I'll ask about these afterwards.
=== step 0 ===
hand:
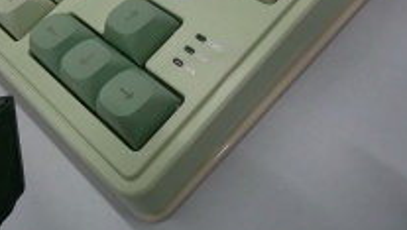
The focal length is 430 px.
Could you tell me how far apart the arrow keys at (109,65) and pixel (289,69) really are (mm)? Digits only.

55

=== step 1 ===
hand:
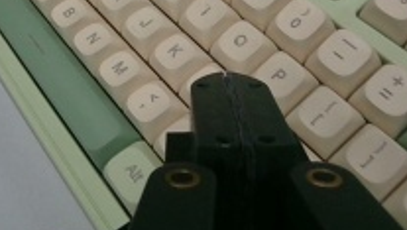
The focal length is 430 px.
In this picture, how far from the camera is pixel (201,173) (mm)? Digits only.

70

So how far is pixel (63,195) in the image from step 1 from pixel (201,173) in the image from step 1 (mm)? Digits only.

113

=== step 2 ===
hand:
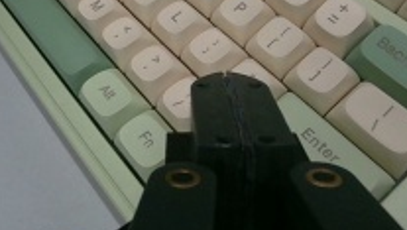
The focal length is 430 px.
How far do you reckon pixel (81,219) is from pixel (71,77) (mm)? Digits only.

52

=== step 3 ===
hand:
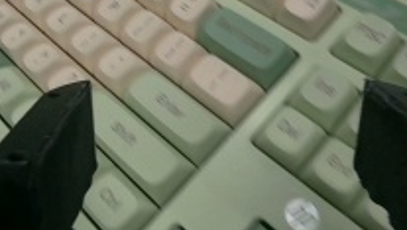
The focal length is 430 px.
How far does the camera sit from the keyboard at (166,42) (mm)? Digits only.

168

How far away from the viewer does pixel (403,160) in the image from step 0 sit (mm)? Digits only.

120

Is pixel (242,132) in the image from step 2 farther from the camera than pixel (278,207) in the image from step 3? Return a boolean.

False

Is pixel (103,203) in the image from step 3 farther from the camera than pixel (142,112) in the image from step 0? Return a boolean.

True

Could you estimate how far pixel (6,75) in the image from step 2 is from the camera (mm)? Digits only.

190

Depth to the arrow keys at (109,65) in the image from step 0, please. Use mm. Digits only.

119

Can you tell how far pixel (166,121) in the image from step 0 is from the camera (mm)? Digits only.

115

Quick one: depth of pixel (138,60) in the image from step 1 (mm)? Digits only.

157

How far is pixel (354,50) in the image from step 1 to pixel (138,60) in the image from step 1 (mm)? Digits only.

75

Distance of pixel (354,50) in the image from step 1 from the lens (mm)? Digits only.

135

